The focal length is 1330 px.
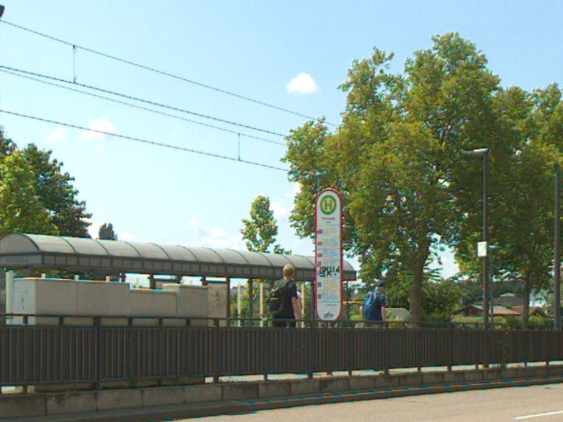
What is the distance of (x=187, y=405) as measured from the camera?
18588 millimetres

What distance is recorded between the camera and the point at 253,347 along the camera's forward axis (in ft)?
68.8

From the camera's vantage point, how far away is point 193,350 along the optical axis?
19652 mm

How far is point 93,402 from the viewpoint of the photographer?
17.4 metres

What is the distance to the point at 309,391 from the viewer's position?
21942mm

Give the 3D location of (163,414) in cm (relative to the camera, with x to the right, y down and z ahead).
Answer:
(-159, 260, 1774)

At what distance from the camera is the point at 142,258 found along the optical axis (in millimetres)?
36655

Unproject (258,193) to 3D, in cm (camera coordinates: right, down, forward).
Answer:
(-132, -92, 7598)

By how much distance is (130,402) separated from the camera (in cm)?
1799

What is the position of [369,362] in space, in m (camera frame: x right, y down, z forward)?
(1.61, 2.63, 24.30)

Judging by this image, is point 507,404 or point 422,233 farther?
point 422,233

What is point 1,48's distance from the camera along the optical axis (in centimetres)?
1668

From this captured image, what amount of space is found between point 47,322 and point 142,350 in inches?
77.8

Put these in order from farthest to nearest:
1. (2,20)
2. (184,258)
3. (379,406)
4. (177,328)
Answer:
1. (184,258)
2. (379,406)
3. (177,328)
4. (2,20)

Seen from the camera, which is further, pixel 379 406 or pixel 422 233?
pixel 422 233

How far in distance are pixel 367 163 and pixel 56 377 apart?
60.9 meters

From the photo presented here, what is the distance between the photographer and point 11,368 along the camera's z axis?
16209 millimetres

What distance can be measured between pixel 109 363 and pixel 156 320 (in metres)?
1.35

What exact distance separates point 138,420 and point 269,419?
1.86 metres

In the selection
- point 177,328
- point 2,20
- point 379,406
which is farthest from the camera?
point 379,406

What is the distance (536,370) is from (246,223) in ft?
150

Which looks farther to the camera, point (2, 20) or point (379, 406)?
point (379, 406)

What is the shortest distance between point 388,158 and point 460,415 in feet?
189
